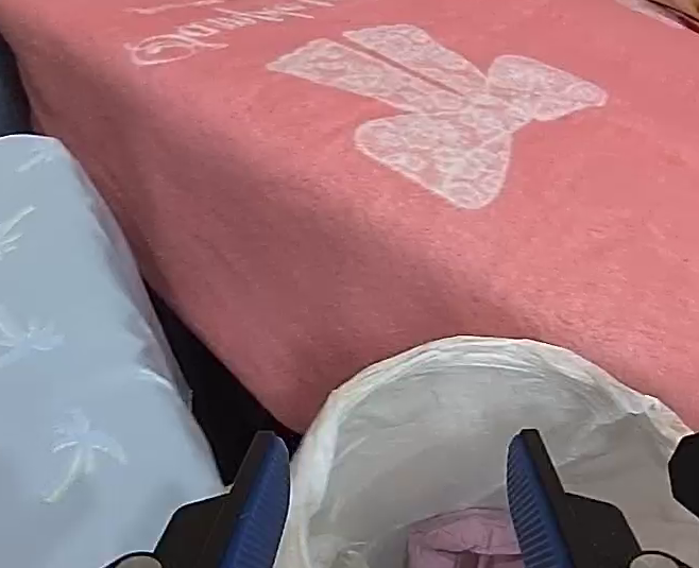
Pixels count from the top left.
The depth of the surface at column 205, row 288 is 537 mm.
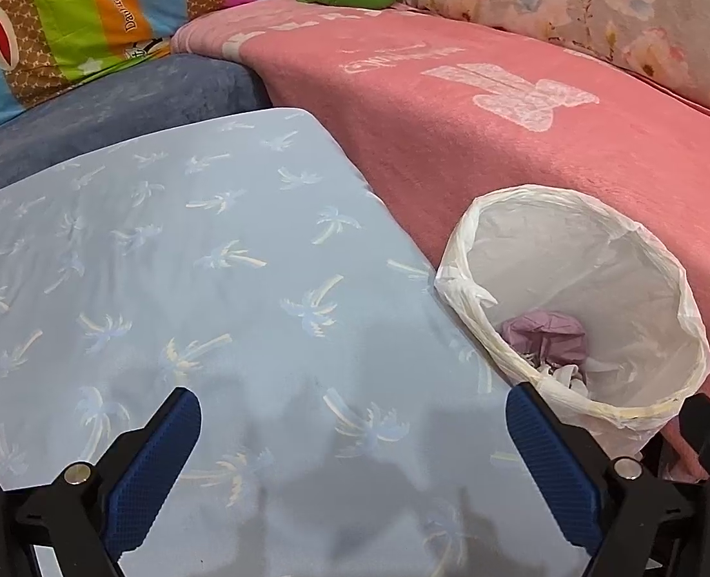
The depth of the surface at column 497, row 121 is 410 mm.
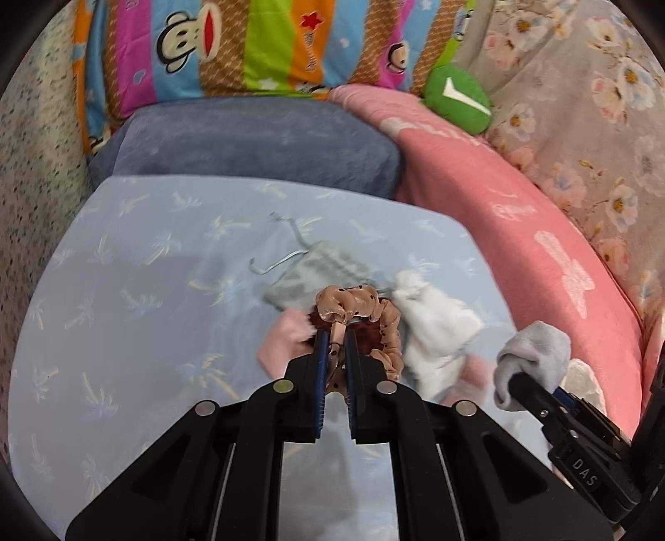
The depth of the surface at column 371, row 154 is 597 mm.
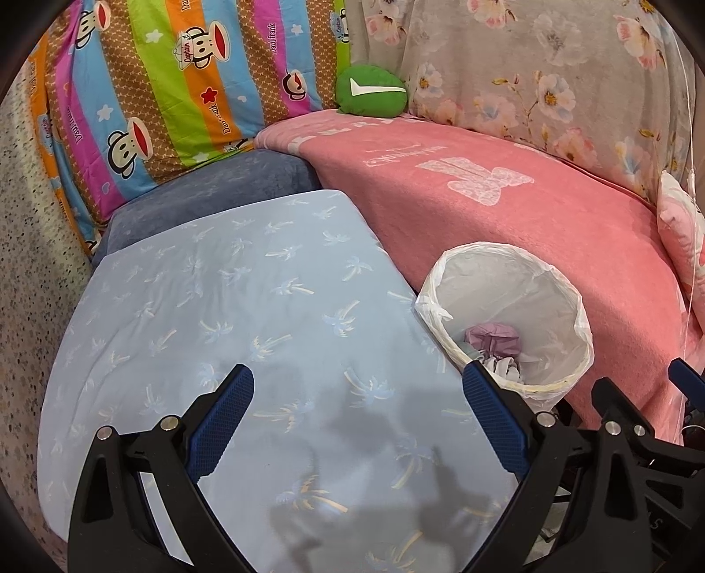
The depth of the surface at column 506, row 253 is 379 mm.
